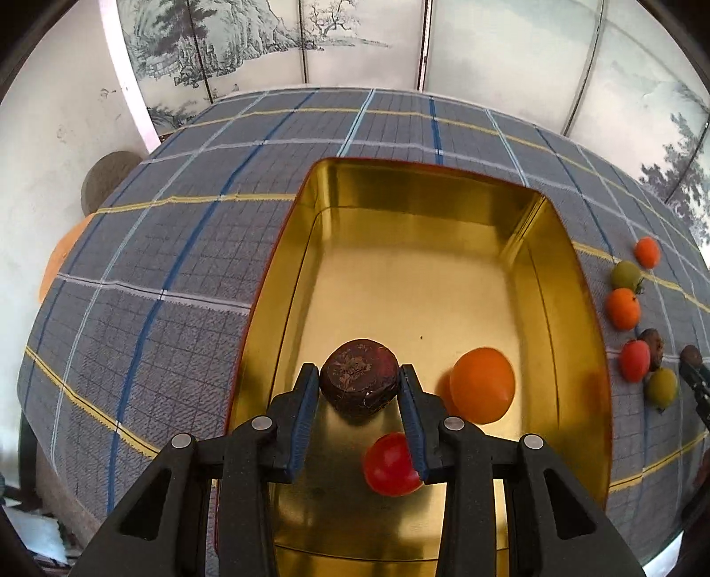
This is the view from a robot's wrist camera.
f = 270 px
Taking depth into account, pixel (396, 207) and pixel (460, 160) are 0.131 m apart.
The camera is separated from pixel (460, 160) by 0.256 m.
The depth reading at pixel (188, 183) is 0.245 m.
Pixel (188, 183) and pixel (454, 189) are 0.274 m apart.
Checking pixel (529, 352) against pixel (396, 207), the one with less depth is pixel (529, 352).
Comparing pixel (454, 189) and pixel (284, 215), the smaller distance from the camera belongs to pixel (454, 189).
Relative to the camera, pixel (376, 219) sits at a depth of 0.201 m.
